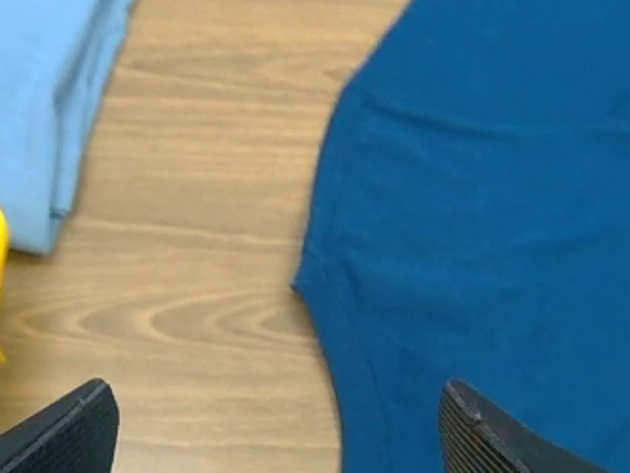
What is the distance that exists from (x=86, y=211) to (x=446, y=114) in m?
0.224

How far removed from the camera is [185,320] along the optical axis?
1.253 feet

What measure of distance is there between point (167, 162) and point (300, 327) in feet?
0.406

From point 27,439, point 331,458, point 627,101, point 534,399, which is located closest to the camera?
point 27,439

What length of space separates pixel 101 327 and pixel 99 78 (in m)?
0.154

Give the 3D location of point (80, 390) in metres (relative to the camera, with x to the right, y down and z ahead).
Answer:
(-0.043, 0.029, 0.135)

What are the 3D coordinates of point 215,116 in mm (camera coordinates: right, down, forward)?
(-59, -70, 447)

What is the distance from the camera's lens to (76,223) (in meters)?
0.401

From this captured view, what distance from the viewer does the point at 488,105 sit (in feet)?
1.564

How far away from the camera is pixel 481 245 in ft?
1.395

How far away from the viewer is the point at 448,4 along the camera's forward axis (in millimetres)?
514

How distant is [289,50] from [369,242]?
0.143 meters

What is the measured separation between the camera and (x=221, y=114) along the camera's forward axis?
0.449m

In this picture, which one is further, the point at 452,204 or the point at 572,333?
the point at 452,204

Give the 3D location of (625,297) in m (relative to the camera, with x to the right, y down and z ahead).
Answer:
(0.177, 0.035, 0.423)

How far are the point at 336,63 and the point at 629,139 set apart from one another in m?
0.191

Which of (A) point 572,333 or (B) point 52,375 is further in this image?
(A) point 572,333

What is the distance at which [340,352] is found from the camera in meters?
0.382

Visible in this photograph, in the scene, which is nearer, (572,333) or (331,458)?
(331,458)

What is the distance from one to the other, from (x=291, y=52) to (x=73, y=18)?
132mm

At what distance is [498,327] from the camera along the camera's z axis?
0.401m

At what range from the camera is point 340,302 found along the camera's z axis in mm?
397

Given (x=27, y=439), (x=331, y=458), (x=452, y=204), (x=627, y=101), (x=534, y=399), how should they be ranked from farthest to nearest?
(x=627, y=101) > (x=452, y=204) > (x=534, y=399) > (x=331, y=458) > (x=27, y=439)
